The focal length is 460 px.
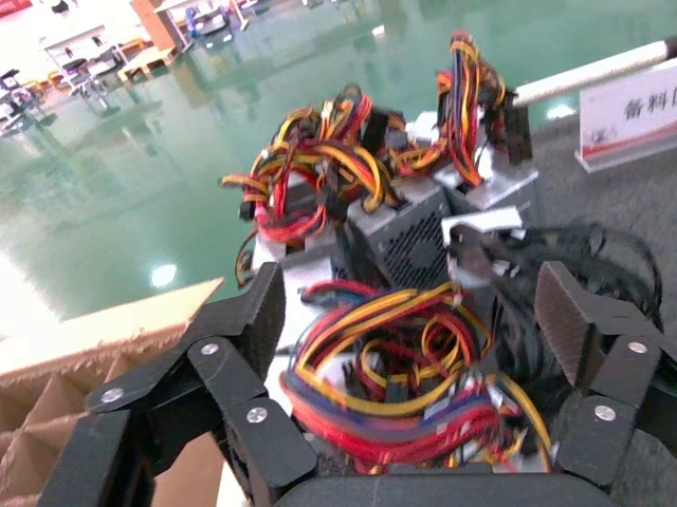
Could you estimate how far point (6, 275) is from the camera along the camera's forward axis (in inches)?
126.50

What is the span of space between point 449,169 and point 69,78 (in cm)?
825.1

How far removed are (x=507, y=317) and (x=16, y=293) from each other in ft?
11.09

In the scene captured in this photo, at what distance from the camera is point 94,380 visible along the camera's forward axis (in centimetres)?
60.3

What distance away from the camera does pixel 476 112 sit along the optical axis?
396 mm

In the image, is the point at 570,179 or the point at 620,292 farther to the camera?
the point at 570,179

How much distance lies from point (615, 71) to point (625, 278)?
47.8cm

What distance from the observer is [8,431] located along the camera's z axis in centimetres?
62.0

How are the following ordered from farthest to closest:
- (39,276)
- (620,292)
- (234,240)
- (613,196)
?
(39,276), (234,240), (613,196), (620,292)

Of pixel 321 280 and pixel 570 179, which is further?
pixel 570 179

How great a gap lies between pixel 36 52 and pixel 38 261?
5533mm

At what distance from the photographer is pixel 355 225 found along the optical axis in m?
0.43

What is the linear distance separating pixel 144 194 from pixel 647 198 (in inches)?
138.55

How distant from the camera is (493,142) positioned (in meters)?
0.42

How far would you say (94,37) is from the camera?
712.2 centimetres

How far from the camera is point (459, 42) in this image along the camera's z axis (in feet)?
1.28

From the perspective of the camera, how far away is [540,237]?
30.4cm

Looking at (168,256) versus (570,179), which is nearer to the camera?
(570,179)

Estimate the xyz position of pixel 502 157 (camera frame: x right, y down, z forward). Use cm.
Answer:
(15.5, -9.0, 42.2)

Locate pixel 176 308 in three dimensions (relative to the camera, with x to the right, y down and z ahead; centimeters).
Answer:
(-20.7, 7.2, 61.4)

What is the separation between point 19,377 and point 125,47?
7.86 m

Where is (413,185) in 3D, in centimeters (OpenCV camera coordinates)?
(7.4, -6.6, 44.7)

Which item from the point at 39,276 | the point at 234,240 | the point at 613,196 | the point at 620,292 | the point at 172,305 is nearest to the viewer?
the point at 620,292
